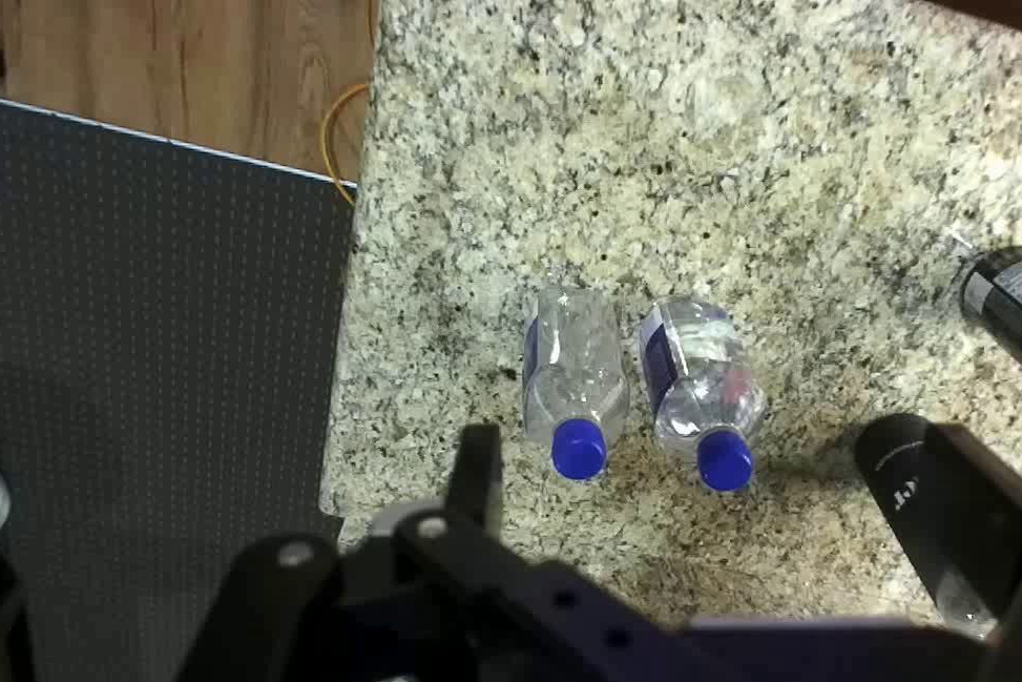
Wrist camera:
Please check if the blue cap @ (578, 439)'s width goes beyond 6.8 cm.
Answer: Nope
